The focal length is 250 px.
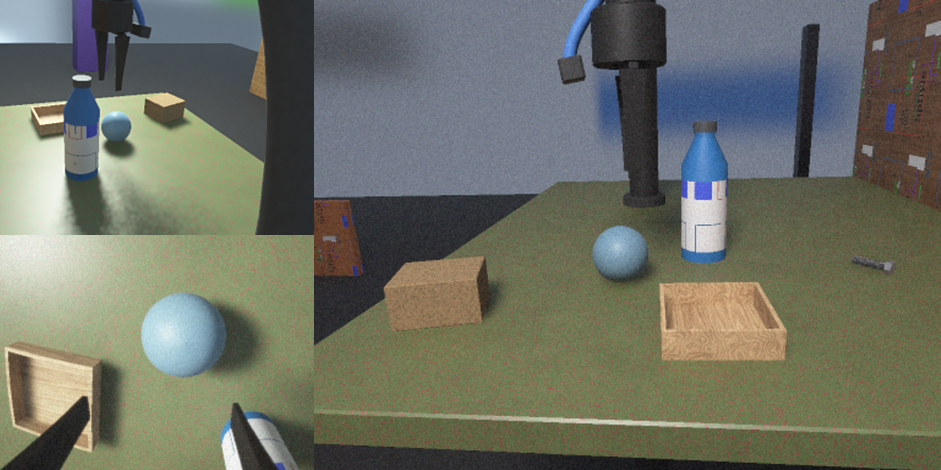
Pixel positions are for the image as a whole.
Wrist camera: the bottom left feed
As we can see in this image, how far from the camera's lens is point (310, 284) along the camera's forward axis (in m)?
0.20

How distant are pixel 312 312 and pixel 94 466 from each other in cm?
30.7

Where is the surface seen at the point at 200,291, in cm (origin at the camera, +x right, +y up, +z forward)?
(3.9, 5.5, 21.7)

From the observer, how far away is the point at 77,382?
255 mm

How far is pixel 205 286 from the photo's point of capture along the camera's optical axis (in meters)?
0.21

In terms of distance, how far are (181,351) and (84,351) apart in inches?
4.75

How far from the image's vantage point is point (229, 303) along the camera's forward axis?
216 millimetres

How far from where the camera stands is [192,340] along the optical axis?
0.16 meters

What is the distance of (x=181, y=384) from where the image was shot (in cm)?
24.3

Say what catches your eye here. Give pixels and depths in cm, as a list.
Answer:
- ball (183, 334): 16.3 cm
- tray (51, 388): 26.2 cm

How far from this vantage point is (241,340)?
22.4 centimetres

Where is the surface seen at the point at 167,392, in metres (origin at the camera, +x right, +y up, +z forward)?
(0.010, -0.041, 0.248)

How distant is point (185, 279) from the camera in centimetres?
21.5
